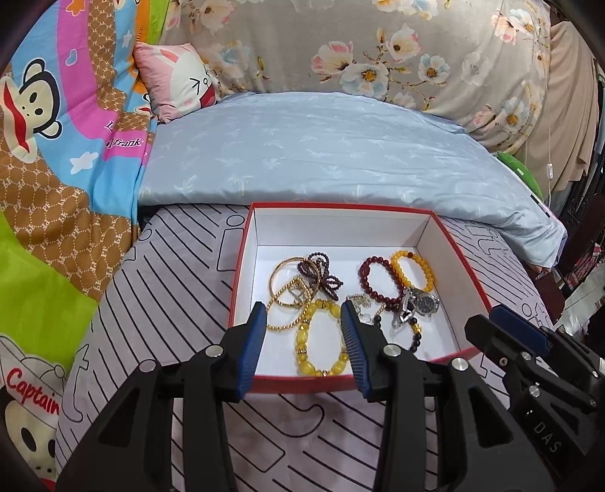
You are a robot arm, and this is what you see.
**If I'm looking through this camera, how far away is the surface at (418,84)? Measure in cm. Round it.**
Estimated at 80 cm.

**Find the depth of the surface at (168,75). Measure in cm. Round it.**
53 cm, roughly.

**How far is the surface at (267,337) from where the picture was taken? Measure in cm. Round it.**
About 21 cm.

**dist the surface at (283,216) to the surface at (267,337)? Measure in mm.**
It's about 133 mm.

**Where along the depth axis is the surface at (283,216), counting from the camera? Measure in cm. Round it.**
Its depth is about 26 cm.

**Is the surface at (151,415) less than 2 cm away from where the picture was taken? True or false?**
false

